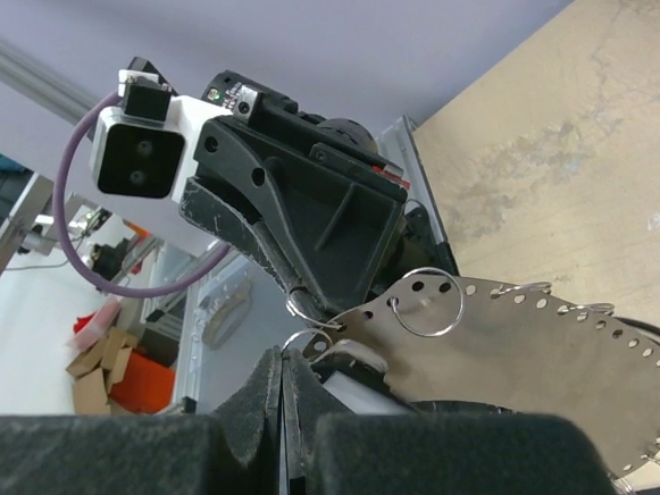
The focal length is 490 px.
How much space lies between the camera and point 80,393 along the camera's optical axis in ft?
8.126

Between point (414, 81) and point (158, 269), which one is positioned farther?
point (158, 269)

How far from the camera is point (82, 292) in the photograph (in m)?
2.869

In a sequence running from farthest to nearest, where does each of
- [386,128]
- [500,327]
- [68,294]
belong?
[68,294], [386,128], [500,327]

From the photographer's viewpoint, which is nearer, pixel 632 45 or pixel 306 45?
pixel 632 45

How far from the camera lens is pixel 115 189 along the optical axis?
0.254 metres

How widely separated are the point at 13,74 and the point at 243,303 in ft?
1.608

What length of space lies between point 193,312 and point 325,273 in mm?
871

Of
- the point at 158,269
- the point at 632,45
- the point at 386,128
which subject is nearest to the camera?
the point at 632,45

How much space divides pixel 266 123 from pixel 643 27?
493 mm

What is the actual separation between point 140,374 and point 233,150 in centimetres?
254.7

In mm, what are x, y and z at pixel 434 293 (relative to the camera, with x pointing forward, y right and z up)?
(163, 33, -15)

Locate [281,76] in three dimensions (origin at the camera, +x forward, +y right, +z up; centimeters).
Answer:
(70.9, -7.2, 24.7)

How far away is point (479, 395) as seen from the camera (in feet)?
0.600

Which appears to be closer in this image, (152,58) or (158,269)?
(152,58)

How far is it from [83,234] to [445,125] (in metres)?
1.270

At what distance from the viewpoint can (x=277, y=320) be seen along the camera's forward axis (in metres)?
0.765

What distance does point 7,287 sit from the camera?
8.373 feet

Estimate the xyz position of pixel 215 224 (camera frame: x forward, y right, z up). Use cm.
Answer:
(23.5, -5.6, 1.1)

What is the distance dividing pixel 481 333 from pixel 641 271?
326 millimetres

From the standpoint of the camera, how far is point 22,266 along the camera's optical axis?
8.771 ft

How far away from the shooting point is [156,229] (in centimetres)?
114.4

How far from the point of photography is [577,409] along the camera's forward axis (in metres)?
0.193
